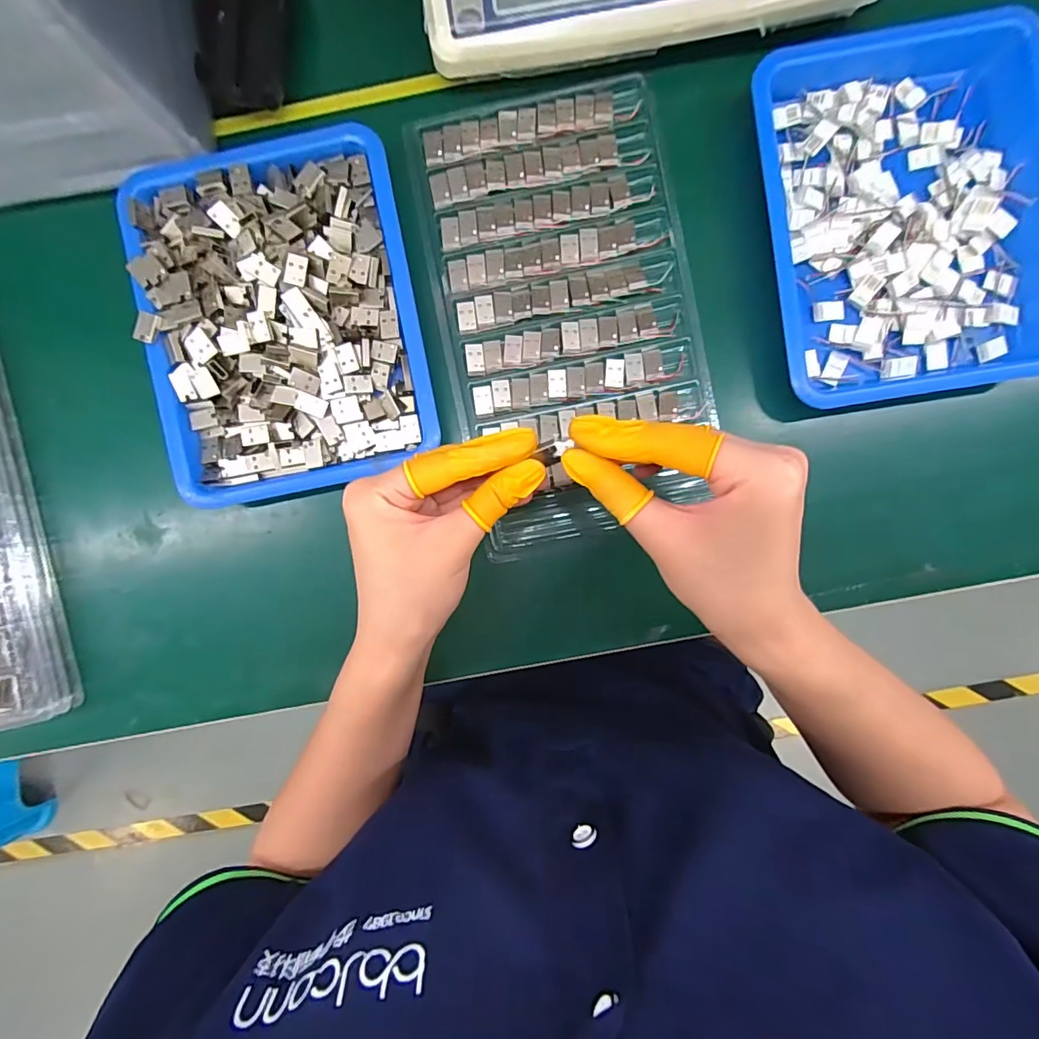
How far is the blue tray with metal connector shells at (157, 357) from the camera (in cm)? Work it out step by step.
Opposite edges: (243, 145), (313, 490)
True span ≈ 22.5 cm
Apparent span = √((313 − 243)² + (490 − 145)²) = 352 px
Focal length ≈ 500 px
Distance = focal length × true span ÷ apparent span = 500 × 22.5 ÷ 352 = 32.0 cm
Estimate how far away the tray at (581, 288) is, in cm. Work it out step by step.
Opposite edges: (526, 97), (609, 532)
True span ≈ 29.1 cm
Apparent span = √((609 − 526)² + (532 − 97)²) = 443 px
Distance = focal length × true span ÷ apparent span = 500 × 29.1 ÷ 443 = 32.8 cm
